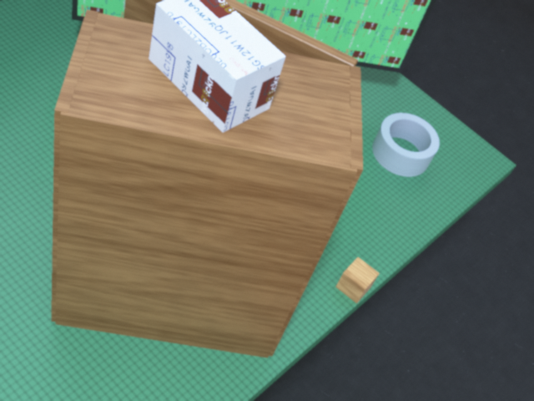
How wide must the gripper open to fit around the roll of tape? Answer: 10.3 centimetres
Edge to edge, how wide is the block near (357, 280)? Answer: 4.4 centimetres
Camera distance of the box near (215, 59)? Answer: 73.2 centimetres
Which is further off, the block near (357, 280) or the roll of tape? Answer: the roll of tape
